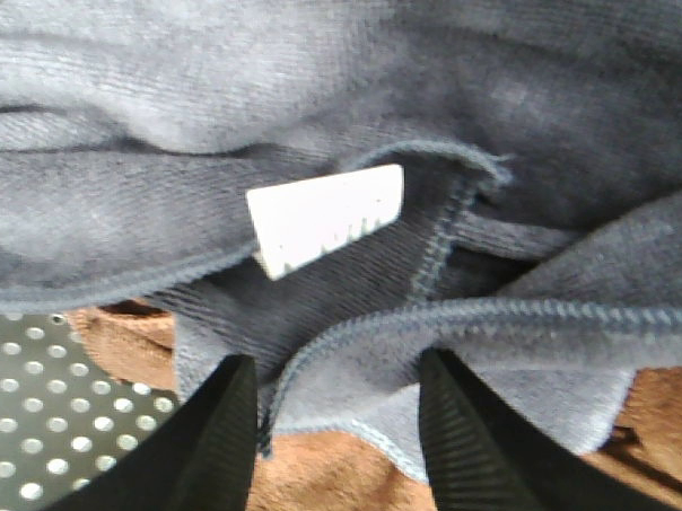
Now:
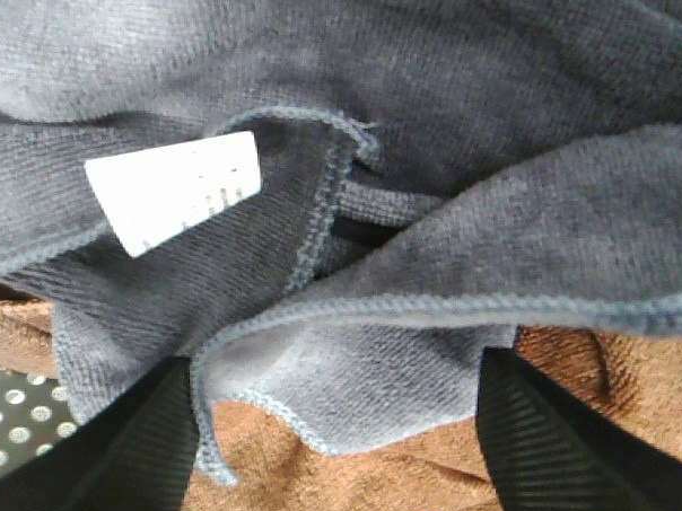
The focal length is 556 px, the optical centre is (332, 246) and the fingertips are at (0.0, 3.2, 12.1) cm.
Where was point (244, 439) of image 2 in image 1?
[338, 461]
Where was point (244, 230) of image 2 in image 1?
[360, 257]
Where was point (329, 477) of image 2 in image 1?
[425, 506]
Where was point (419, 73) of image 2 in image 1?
[548, 108]
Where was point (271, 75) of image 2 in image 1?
[397, 109]
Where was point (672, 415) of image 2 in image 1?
out of view
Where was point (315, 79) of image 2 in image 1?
[441, 114]
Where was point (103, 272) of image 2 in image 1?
[230, 293]
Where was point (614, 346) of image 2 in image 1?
out of view
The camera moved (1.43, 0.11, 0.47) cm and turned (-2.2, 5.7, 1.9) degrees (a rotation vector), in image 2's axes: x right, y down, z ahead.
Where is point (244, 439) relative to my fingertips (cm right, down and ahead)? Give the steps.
Same point in image 1: (338, 461)
Lens distortion: small
With the camera's turn undone = (338, 461) rotated by (2.2, -5.7, -1.9) degrees = (290, 438)
Parallax in x = 290 - 244 = 46 px
Pixels from centre = 290 - 332 = -42 px
Depth = (focal length * move right - pixels from centre * move ahead) / parallax = (556 * 1.43 - (-42) * 0.47) / 46 = (795.08 - (-19.74)) / 46 = 814.82 / 46 = 17.7 cm
Right of the camera = (x - centre x) * depth / focal length = (244 - 332) * 17.7 / 556 = -2.8 cm
Down from the camera = (y - centre y) * depth / focal length = (439 - 246) * 17.7 / 556 = 6.1 cm
Offset = (right, down, depth) - fingertips = (-2.8, 6.1, 17.7) - (0.0, 3.2, 12.1) = (-2.8, 2.9, 5.6) cm
Would closing now pinch that exact spot? no
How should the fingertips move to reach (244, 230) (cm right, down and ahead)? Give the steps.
Same point in image 1: (360, 257)
Lens distortion: small
With the camera's turn undone = (360, 257) rotated by (2.2, -5.7, -1.9) degrees = (305, 236)
Parallax in x = 305 - 244 = 61 px
Pixels from centre = 305 - 332 = -27 px
Depth = (focal length * move right - pixels from centre * move ahead) / parallax = (556 * 1.43 - (-27) * 0.47) / 61 = (795.08 - (-12.69)) / 61 = 807.77 / 61 = 13.2 cm
Right of the camera = (x - centre x) * depth / focal length = (244 - 332) * 13.2 / 556 = -2.1 cm
Down from the camera = (y - centre y) * depth / focal length = (230 - 246) * 13.2 / 556 = -0.4 cm
Offset = (right, down, depth) - fingertips = (-2.1, -0.4, 13.2) - (0.0, 3.2, 12.1) = (-2.1, -3.6, 1.1) cm
Would closing now pinch that exact spot? no
